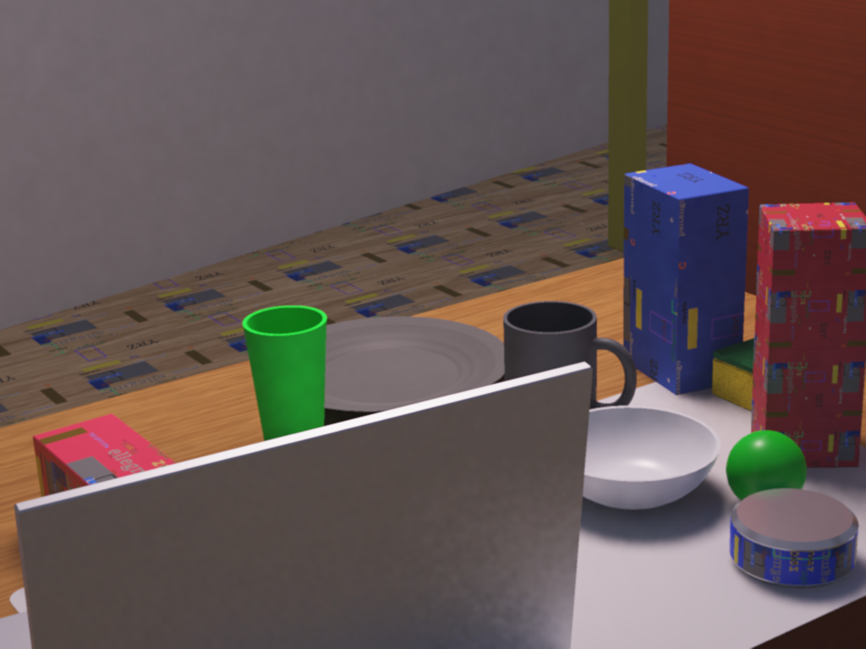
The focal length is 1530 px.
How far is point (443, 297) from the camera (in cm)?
407.2
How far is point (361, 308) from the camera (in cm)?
401.1
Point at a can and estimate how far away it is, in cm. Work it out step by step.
Pixel: (793, 537)
Edges: (730, 536), (857, 540)
Span in the image = sqrt((857 - 730)^2 + (540 - 536)^2) = 127 px
Actual span ≈ 8.3 cm
Distance from the camera = focal length * actual span / span in the image = 1530 * 8.3 / 127 = 100.0 cm
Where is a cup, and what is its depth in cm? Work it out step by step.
Pixel: (287, 368)
Edges: (252, 377), (324, 364)
Span in the image = sqrt((324 - 252)^2 + (377 - 364)^2) = 73 px
Actual span ≈ 5.8 cm
Distance from the camera = focal length * actual span / span in the image = 1530 * 5.8 / 73 = 121.6 cm
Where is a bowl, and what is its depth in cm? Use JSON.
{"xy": [645, 456], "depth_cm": 119.2}
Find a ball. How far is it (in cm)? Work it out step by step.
Pixel: (764, 464)
Edges: (726, 470), (802, 455)
Span in the image = sqrt((802 - 726)^2 + (470 - 455)^2) = 77 px
Actual span ≈ 5.5 cm
Distance from the camera = focal length * actual span / span in the image = 1530 * 5.5 / 77 = 109.3 cm
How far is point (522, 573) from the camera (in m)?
0.899
